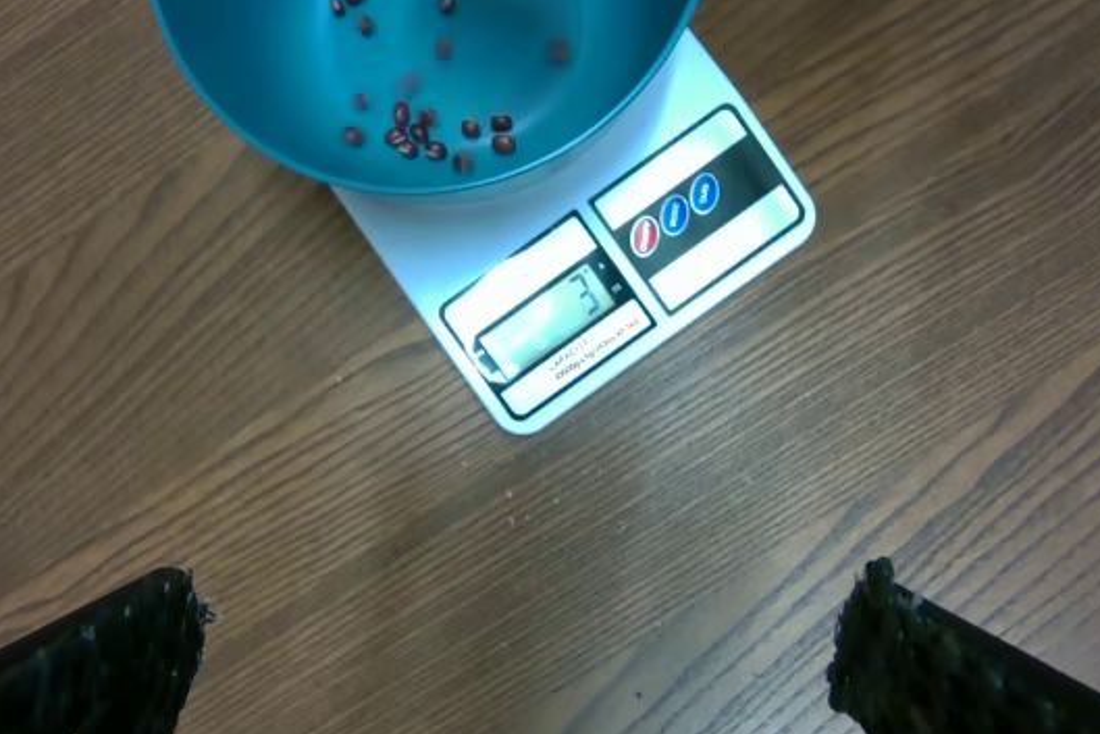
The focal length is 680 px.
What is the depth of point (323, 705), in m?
0.282
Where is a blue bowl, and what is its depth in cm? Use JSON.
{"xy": [281, 59], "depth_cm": 24.5}
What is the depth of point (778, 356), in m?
0.278
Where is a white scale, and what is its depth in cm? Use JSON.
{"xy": [562, 265], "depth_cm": 26.5}
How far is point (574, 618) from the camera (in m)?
0.277
